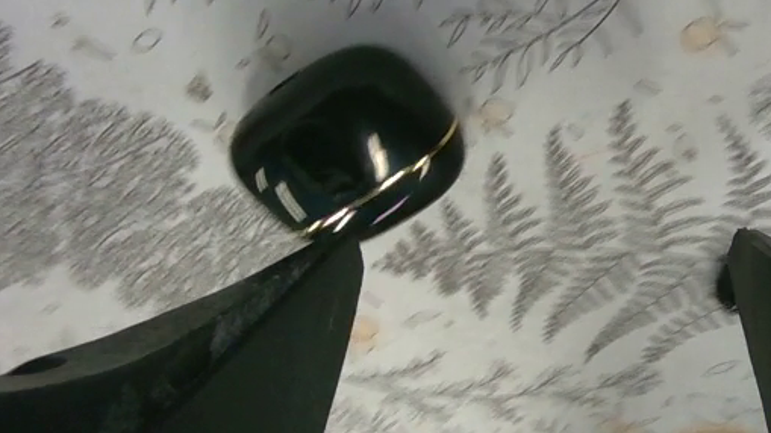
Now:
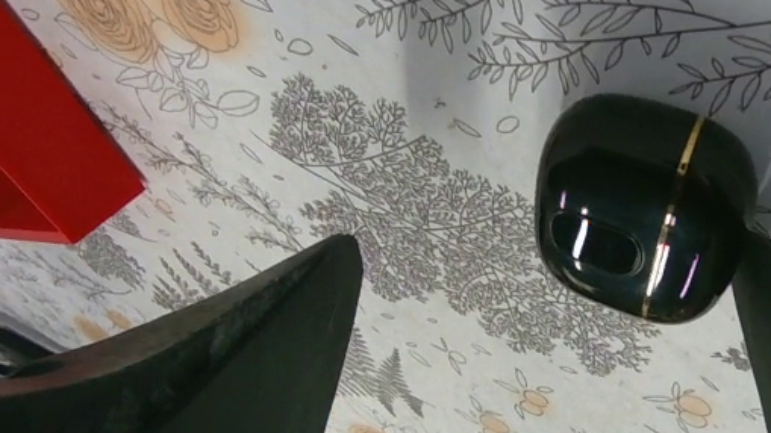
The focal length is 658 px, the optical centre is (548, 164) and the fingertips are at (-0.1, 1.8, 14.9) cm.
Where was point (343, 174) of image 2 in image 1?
out of view
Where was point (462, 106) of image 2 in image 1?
[89, 23]
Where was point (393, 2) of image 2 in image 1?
out of view
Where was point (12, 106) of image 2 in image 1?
out of view
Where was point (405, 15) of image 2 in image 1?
out of view
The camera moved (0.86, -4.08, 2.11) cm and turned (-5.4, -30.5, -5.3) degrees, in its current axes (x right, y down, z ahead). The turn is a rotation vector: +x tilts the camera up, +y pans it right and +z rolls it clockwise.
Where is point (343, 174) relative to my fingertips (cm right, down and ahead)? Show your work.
Match in image 1: out of view, so can't triangulate
Depth by eye: about 19.6 cm
Right of the camera = (x - centre x) * depth / focal length = (343 - 548) * 19.6 / 658 = -6.1 cm
Down from the camera = (y - centre y) * depth / focal length = (174 - 164) * 19.6 / 658 = 0.3 cm
Offset = (right, down, depth) - fingertips = (-6.1, 0.3, 19.6) - (-0.1, 1.8, 14.9) = (-6.0, -1.5, 4.7) cm
Between the fingers? no
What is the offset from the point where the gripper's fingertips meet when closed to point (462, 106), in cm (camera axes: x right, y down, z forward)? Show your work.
Match in image 1: (89, 23)
Lens distortion: small
Corrected for the turn = (89, 23) rotated by (5.4, 30.5, 5.3) degrees = (507, -34)
Disparity in y = -34 - 106 = -140 px
Pixels from centre = -34 - 164 = -198 px
Depth = (focal length * move down - pixels from centre * move ahead) / disparity = (658 * (-4.08) - (-198) * 2.11) / (-140) = (-2684.64 - (-417.78)) / (-140) = -2266.86 / (-140) = 16.2 cm
Right of the camera = (x - centre x) * depth / focal length = (462 - 548) * 16.2 / 658 = -2.1 cm
Down from the camera = (y - centre y) * depth / focal length = (106 - 164) * 16.2 / 658 = -1.4 cm
Offset = (right, down, depth) - fingertips = (-2.1, -1.4, 16.2) - (-0.1, 1.8, 14.9) = (-2.0, -3.2, 1.3) cm
Between the fingers? no
